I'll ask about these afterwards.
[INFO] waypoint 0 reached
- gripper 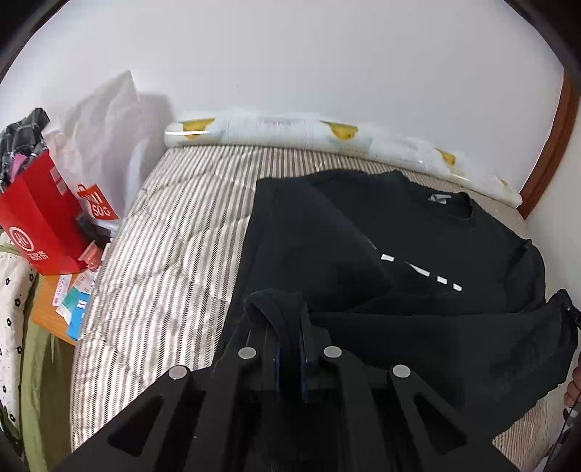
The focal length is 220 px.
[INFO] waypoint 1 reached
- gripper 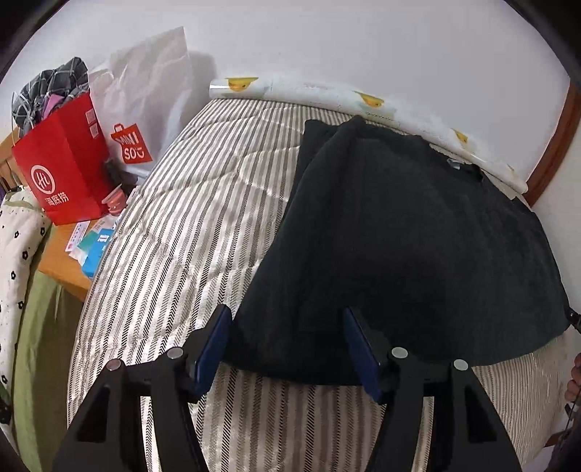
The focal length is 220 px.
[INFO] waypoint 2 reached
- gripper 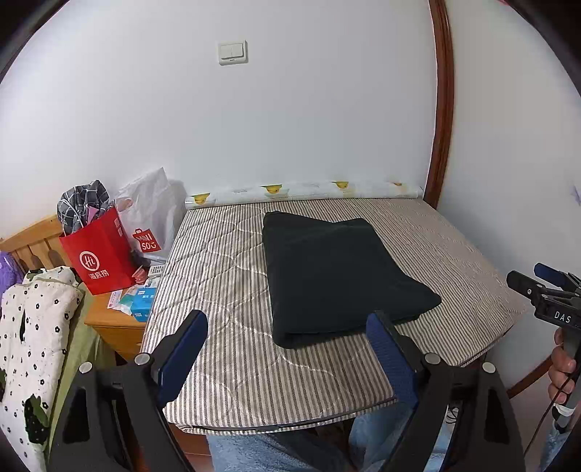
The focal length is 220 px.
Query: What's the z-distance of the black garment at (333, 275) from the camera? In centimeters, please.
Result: 35.2 cm
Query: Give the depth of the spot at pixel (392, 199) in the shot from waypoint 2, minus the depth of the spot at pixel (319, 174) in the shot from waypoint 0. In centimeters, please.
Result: 46.9 cm
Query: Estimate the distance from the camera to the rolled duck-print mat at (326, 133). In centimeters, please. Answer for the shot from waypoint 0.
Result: 31.9 cm
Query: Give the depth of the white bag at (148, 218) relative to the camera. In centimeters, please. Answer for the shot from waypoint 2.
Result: 59.4 cm
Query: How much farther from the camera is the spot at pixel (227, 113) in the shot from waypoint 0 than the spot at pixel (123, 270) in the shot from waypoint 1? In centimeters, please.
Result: 19.0 cm
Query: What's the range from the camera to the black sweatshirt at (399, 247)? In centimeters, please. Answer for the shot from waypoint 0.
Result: 21.3 cm
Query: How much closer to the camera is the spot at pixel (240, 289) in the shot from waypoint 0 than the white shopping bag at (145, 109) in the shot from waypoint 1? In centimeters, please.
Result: 10.3 cm
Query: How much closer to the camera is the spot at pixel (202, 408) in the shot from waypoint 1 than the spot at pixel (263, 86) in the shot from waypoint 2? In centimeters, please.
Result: 45.3 cm
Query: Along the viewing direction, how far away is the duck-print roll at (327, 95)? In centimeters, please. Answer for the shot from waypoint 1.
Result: 32.2 cm
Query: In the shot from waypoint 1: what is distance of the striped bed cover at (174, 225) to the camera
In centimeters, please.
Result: 16.5 cm
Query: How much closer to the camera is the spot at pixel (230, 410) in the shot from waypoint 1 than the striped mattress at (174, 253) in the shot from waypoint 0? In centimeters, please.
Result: 10.1 cm
